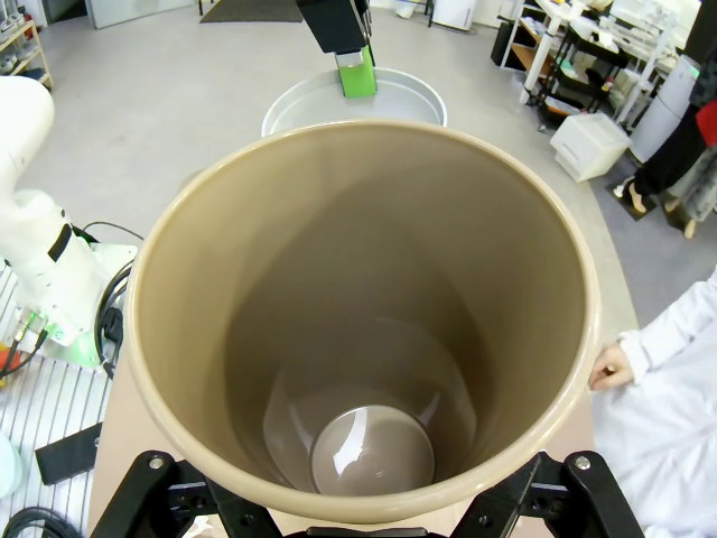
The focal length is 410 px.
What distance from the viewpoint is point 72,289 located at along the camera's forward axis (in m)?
0.506

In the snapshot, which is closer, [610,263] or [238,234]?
[238,234]

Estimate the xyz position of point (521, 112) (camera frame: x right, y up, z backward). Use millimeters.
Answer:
(1048, 1100, -2407)

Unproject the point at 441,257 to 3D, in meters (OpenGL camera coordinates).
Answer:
(0.026, 0.007, -0.133)

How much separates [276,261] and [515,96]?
2.910 m

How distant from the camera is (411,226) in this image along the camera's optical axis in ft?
0.431

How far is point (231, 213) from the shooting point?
0.369 feet

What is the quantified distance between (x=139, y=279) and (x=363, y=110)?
214 mm

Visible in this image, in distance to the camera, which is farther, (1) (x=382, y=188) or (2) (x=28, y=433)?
(2) (x=28, y=433)

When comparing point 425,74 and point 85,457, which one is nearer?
point 85,457

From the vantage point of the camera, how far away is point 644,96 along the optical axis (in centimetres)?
218.2

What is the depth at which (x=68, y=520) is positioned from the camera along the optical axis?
406 mm

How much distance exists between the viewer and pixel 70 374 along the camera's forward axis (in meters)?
0.531

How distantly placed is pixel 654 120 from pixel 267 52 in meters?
2.671

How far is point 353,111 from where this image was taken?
0.258m

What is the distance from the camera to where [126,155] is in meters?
1.807

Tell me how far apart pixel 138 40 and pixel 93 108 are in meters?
1.003

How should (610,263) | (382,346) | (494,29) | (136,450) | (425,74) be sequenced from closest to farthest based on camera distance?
1. (382,346)
2. (136,450)
3. (610,263)
4. (425,74)
5. (494,29)

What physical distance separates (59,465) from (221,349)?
0.587 metres

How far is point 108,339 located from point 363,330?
572 millimetres

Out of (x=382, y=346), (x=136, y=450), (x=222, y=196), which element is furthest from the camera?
(x=136, y=450)

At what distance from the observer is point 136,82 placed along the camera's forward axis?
7.171 ft

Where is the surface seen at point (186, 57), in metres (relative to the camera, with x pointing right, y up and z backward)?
(-1.245, 1.554, -2.383)
